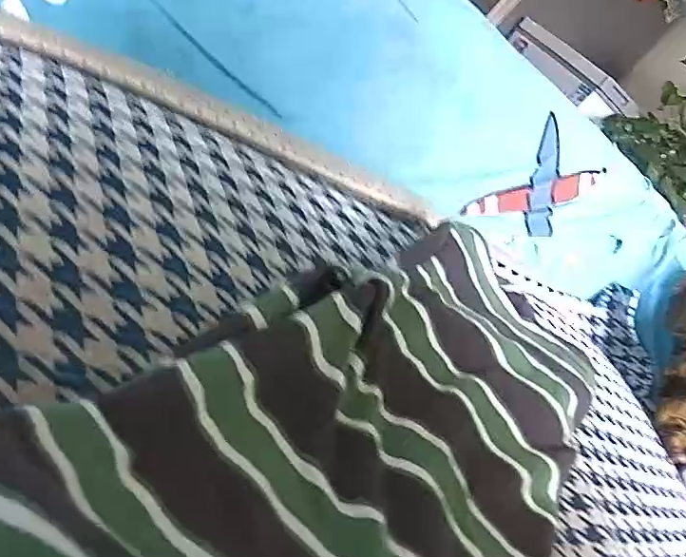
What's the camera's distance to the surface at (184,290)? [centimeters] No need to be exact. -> about 28cm
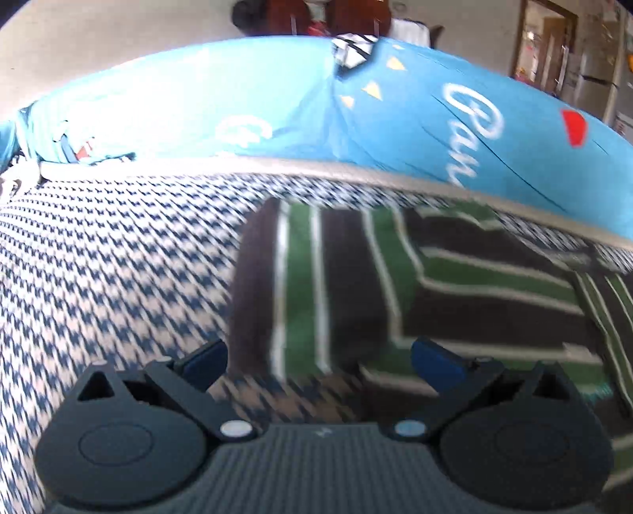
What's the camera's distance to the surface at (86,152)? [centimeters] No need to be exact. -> about 38cm
